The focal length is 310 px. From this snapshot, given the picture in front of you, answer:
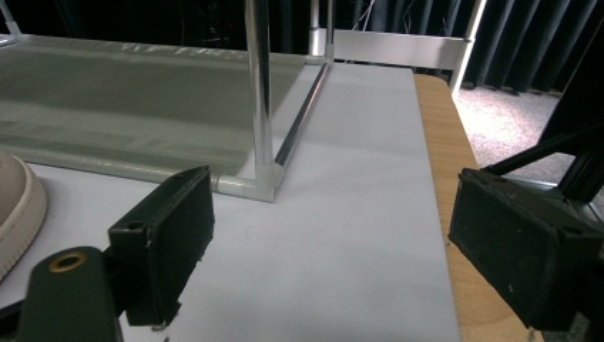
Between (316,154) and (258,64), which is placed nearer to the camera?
(258,64)

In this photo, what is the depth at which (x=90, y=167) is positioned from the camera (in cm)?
21.1

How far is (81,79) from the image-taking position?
1.141ft

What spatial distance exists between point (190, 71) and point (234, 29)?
50.75 inches

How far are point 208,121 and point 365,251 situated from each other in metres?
0.18

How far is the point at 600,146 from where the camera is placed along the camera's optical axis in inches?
36.66

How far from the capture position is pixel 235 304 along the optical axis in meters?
0.14

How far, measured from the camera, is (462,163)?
0.24 metres

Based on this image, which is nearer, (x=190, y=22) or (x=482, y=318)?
(x=482, y=318)

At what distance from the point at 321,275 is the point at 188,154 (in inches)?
5.37

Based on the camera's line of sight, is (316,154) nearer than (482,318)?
No

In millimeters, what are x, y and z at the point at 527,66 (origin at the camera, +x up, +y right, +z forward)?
(550, 1191, 1616)

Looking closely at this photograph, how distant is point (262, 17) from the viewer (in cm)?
14.1

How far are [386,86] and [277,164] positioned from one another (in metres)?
0.22

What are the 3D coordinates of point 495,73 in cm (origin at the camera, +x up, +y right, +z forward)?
(53.4, 106.1, 168.6)

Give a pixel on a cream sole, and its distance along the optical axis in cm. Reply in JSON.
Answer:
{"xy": [17, 214], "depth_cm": 15.4}

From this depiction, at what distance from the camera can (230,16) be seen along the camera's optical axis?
1.48 meters

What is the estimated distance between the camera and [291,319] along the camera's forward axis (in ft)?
0.43
